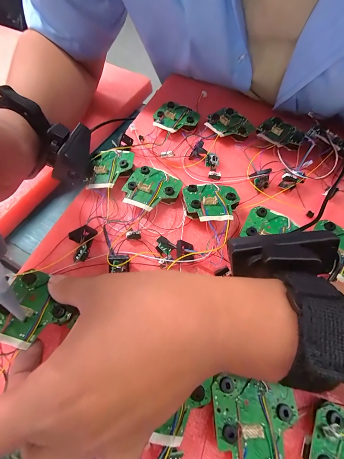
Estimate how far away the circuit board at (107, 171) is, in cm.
23.0
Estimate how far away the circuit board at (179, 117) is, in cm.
27.3
